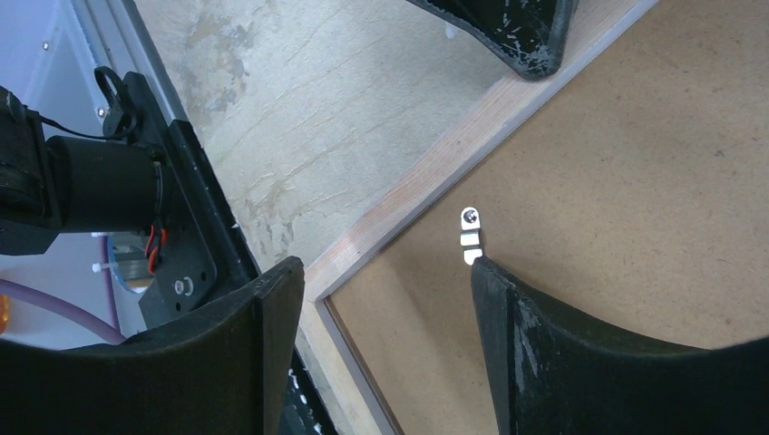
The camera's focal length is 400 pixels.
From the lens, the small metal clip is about 6 inches away.
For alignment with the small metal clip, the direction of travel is right.
